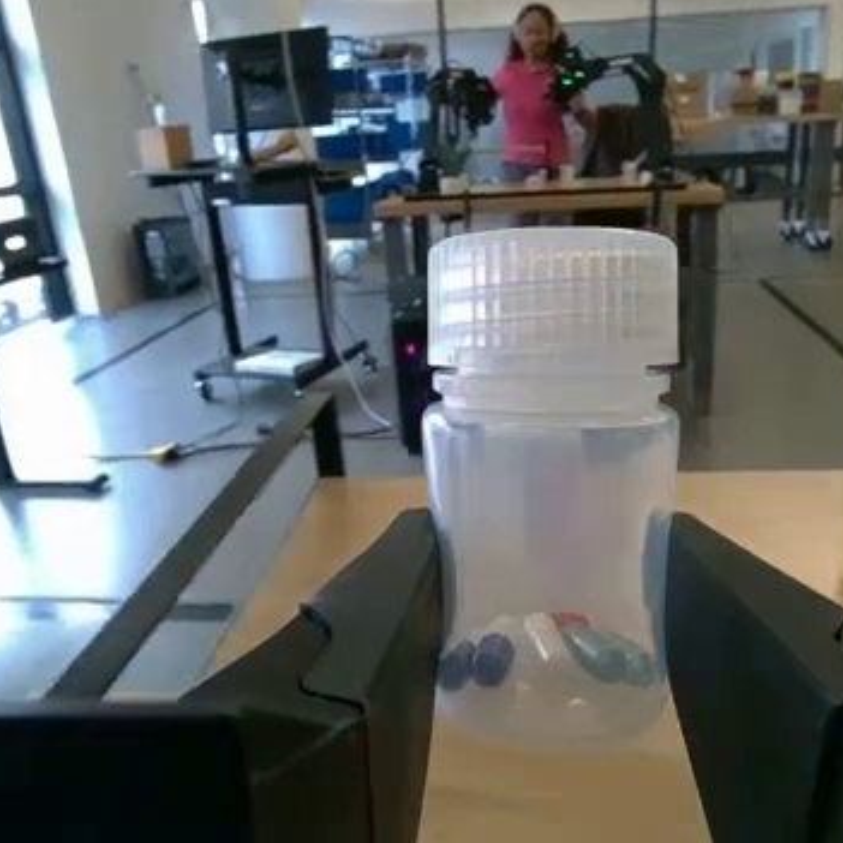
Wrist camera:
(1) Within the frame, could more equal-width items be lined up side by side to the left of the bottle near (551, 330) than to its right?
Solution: yes
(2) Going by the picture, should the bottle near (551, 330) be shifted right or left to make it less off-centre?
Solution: left
